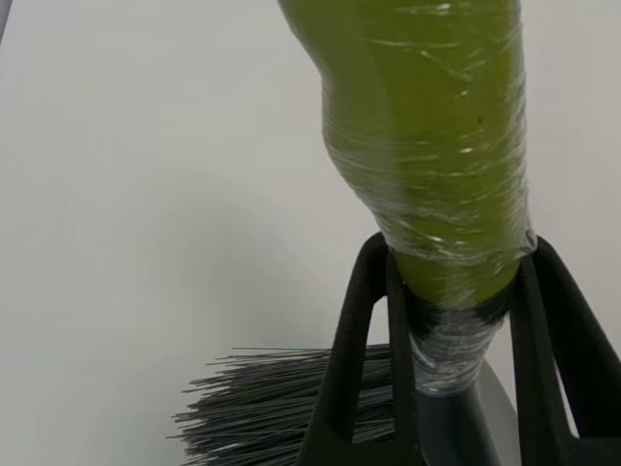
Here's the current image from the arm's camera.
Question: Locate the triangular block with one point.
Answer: This photo doesn't show any triangular block.

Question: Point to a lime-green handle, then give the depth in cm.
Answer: 417,113, 8.4cm

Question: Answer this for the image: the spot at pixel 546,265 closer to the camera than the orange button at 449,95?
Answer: No orange button in view, so I can't say.

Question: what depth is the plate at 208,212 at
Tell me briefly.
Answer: I don't see any plate in this image.

